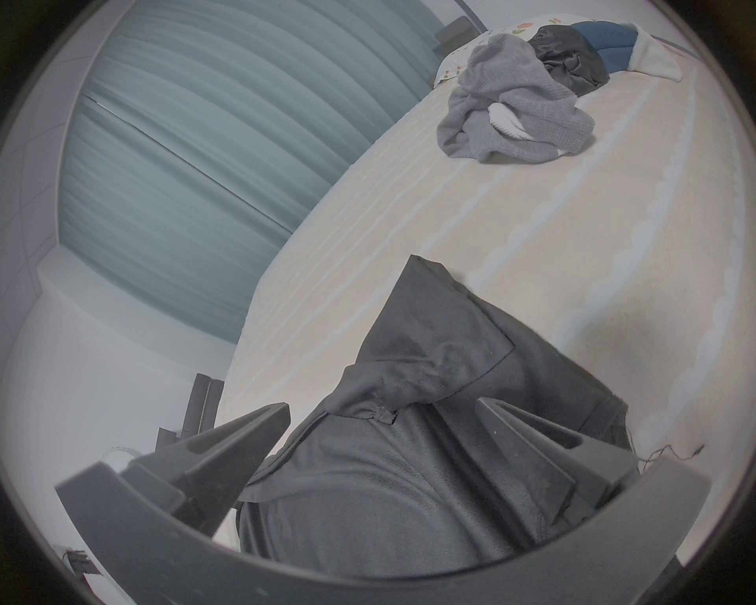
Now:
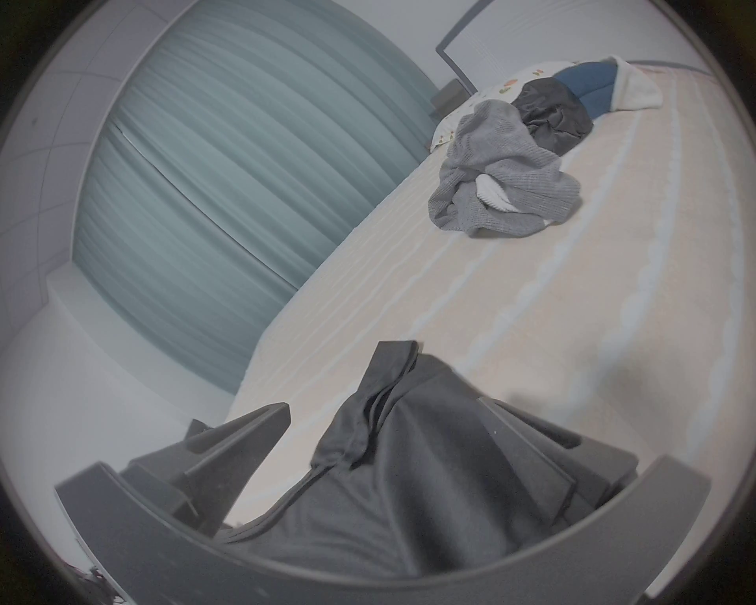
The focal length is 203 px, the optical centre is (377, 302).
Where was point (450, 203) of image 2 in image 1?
[460, 131]
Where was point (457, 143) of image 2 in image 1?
[470, 70]
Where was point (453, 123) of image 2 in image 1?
[461, 57]
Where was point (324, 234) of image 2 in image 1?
[319, 174]
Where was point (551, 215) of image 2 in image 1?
[565, 145]
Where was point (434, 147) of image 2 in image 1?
[438, 82]
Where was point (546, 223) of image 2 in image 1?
[560, 153]
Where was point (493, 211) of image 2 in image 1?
[507, 137]
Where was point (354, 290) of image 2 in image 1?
[356, 222]
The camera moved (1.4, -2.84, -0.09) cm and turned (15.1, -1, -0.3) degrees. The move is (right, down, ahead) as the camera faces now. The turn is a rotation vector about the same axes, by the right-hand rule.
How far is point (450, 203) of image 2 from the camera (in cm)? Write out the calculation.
Same point in image 1: (460, 131)
Lens distortion: too large to triangulate
Estimated depth ≈ 29.1 cm
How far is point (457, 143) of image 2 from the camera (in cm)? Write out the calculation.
Same point in image 1: (470, 70)
Lens distortion: too large to triangulate
Estimated depth ≈ 21.7 cm
